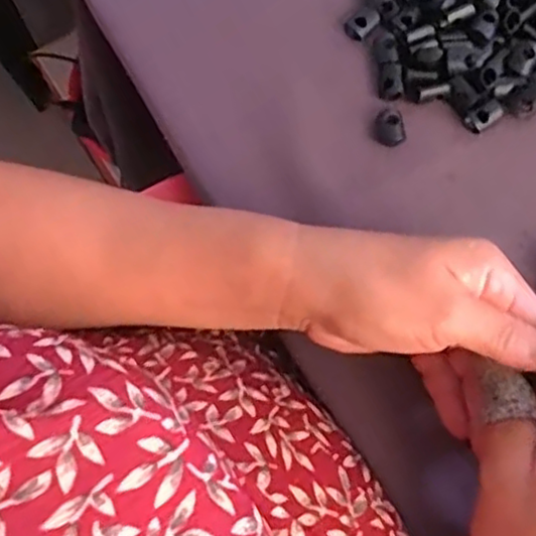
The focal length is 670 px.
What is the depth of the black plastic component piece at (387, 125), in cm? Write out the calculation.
Opposite edges: (389, 107), (389, 147)
Real size ≈ 2.3 cm
Size in the image = 147 - 107 = 40 px
Depth = focal length * real size / size in the image = 670 * 2.3 / 40 = 38.5 cm
